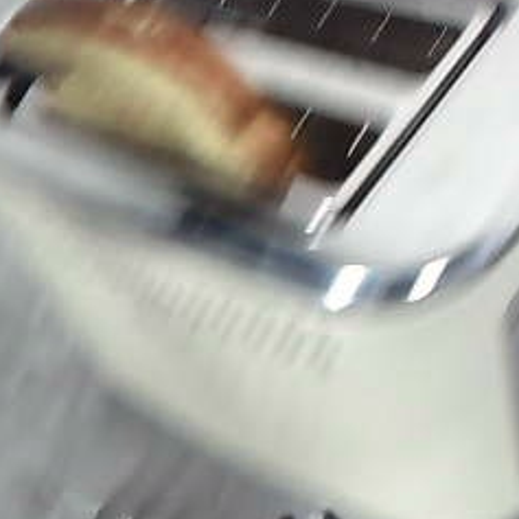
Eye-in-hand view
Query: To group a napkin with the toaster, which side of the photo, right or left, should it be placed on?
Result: right
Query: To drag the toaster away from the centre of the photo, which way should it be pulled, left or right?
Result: right
